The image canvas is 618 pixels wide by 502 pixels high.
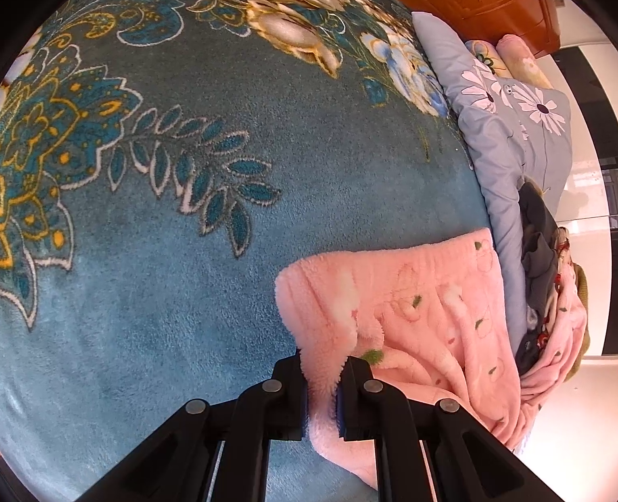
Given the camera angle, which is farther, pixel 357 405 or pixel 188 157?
pixel 188 157

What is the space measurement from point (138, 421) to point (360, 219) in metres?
0.185

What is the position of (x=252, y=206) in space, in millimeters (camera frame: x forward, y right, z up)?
(130, -30, 24)

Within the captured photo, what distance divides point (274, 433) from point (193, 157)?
5.06 inches

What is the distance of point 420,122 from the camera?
25.6 centimetres

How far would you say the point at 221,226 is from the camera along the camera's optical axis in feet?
0.390

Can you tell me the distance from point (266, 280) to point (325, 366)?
57mm

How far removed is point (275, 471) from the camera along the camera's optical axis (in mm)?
109

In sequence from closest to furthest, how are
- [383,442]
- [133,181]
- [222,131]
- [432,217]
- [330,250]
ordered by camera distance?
[383,442]
[133,181]
[222,131]
[330,250]
[432,217]

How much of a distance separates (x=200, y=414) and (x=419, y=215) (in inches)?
8.93

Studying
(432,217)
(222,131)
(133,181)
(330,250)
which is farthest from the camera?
(432,217)

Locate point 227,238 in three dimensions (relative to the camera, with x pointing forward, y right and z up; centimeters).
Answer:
(12.0, -4.1, 0.7)

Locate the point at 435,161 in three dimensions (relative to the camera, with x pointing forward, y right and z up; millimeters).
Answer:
(256, 149, 110)

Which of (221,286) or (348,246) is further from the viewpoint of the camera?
(348,246)

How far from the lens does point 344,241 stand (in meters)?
0.161

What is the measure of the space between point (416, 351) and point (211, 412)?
164 millimetres

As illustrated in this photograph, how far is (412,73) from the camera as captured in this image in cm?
28.0

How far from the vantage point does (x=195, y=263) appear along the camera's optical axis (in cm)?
10.9

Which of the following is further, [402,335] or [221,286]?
[402,335]

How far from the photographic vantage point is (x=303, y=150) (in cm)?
15.4

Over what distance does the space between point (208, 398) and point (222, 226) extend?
88 mm

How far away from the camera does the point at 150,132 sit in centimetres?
10.1

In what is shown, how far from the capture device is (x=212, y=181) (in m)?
0.119
